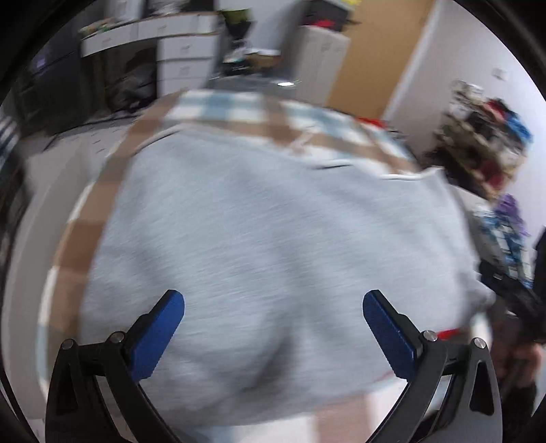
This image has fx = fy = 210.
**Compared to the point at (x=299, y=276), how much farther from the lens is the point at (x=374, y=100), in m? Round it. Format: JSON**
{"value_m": 1.38}

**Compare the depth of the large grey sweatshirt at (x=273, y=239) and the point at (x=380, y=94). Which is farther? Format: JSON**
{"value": "point at (x=380, y=94)"}

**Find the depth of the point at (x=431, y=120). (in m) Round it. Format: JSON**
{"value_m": 1.16}

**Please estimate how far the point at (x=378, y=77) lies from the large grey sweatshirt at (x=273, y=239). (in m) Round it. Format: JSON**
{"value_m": 2.04}

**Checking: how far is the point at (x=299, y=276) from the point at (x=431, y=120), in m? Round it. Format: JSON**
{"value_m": 1.87}

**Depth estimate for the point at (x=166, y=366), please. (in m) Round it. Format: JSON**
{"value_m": 0.09}

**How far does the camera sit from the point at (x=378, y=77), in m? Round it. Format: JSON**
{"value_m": 1.33}

